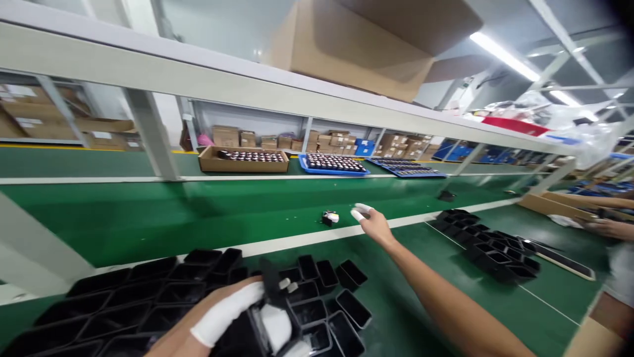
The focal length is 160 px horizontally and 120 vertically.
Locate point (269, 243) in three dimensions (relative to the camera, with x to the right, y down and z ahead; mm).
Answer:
(-114, 227, 399)

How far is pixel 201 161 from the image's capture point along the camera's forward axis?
0.676 metres

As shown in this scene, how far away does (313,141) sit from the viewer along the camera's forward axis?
322.5 cm

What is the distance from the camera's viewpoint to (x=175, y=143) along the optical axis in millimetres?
2529

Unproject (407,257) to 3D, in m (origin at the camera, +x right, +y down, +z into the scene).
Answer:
(0.176, 0.199, 0.291)

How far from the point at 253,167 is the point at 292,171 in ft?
0.671

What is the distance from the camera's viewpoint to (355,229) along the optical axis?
471 millimetres

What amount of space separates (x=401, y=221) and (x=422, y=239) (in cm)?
10.0

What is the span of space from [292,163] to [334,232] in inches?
25.91

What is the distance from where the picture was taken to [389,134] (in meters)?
4.091

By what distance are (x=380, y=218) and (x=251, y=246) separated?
1.083 ft

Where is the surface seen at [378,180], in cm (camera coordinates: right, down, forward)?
(42.9, 2.4, 104.3)

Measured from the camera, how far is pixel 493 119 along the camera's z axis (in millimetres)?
453

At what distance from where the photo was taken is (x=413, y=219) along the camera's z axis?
60.9cm

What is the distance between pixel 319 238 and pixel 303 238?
45 millimetres

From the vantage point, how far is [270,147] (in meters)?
2.959

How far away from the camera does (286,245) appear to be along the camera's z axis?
39.8cm
